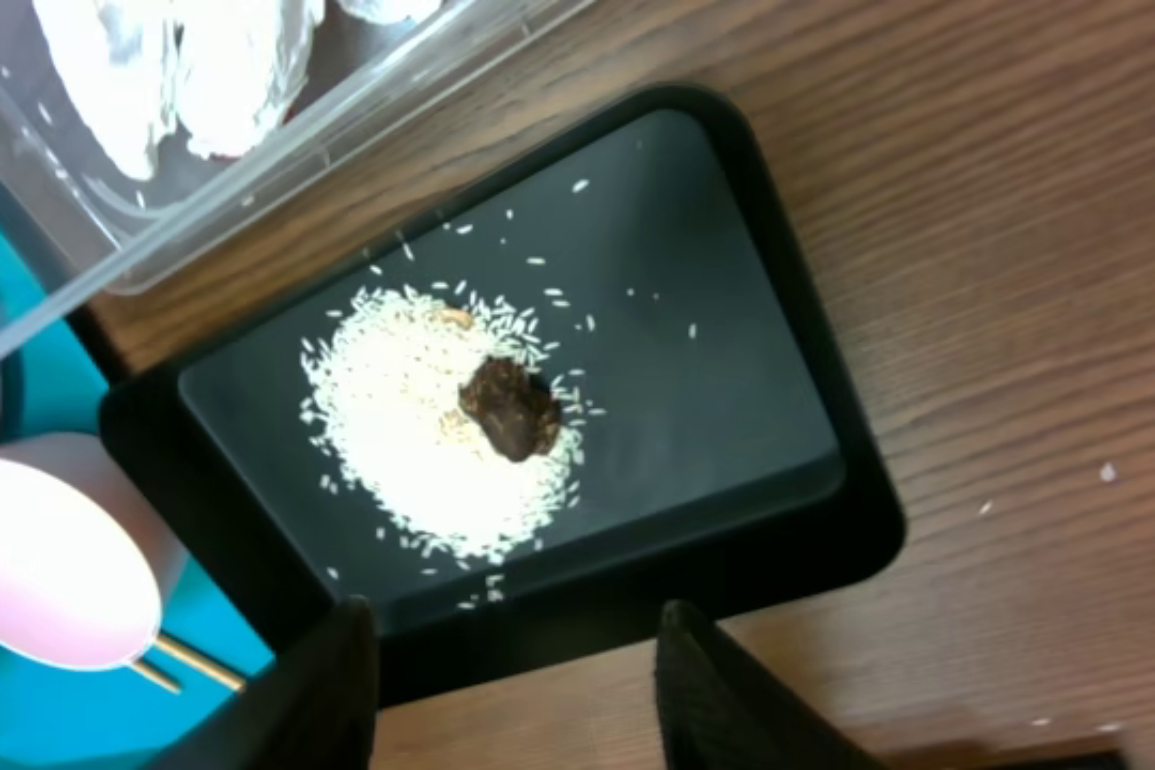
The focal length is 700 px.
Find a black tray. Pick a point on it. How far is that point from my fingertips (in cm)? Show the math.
Where the fingertips would meet: pixel (512, 637), depth ≈ 9.5 cm
Black tray: pixel (736, 516), depth ≈ 29.0 cm
Ahead = object depth - fingertip depth = 29.0 - 9.5 = 19.5 cm
Right of the fingertips ≈ 9.3 cm
Down from the fingertips ≈ 2.1 cm
Straight-line distance = √(ahead² + right² + down²) = √(19.5² + 9.3² + 2.1²) = 21.7 cm
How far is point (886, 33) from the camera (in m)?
0.210
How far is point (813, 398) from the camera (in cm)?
26.2
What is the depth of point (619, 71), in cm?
22.8
